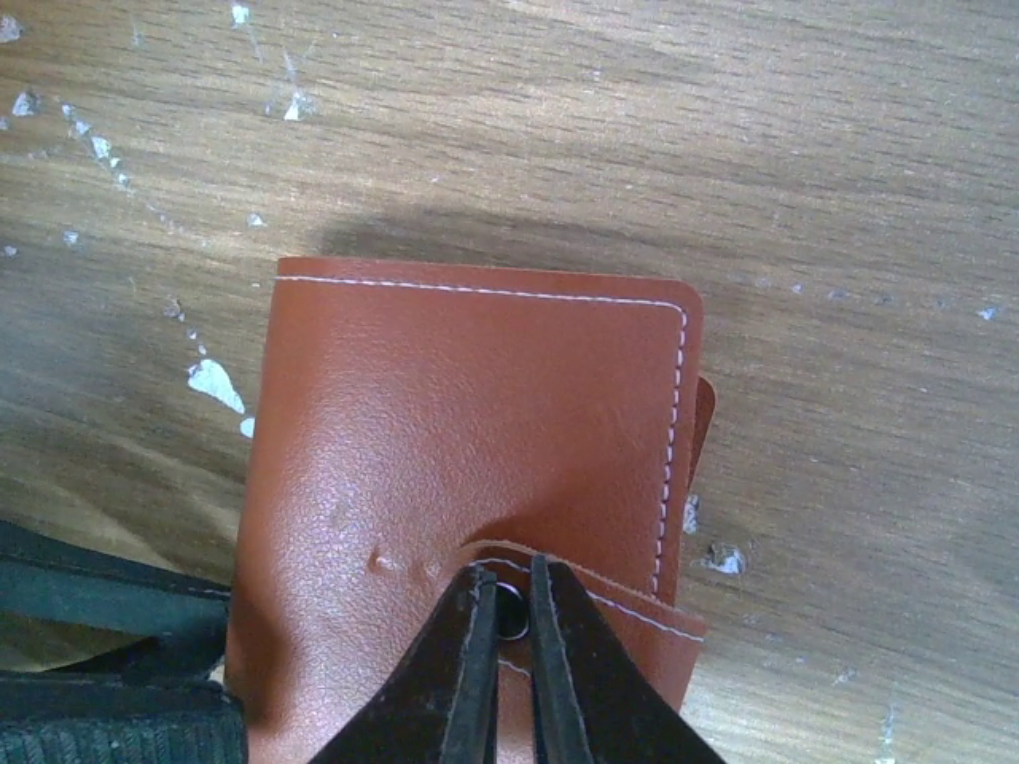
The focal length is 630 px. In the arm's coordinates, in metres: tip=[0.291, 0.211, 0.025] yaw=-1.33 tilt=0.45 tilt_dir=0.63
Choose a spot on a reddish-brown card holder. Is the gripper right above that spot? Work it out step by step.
Reddish-brown card holder: at (457, 414)
Going straight down, the gripper lands at: (515, 598)
Offset right in the picture ≈ -0.010 m
Offset up in the picture ≈ 0.028 m
Picture right, in the arm's axes = (cos(yaw), sin(yaw)) = (cos(-1.33), sin(-1.33)) = (0.238, -0.971)
Picture up, in the arm's axes = (-sin(yaw), cos(yaw)) = (0.971, 0.238)
Move = offset right · picture right + offset up · picture up = -0.010 · (0.238, -0.971) + 0.028 · (0.971, 0.238) = (0.025, 0.016) m
New position = tip + move = (0.291, 0.211) + (0.025, 0.016) = (0.316, 0.227) m
Length of the move = √(0.025² + 0.016²) = 0.030 m
Lined up (within 0.02 m)? 0.030 ≥ 0.02, so no
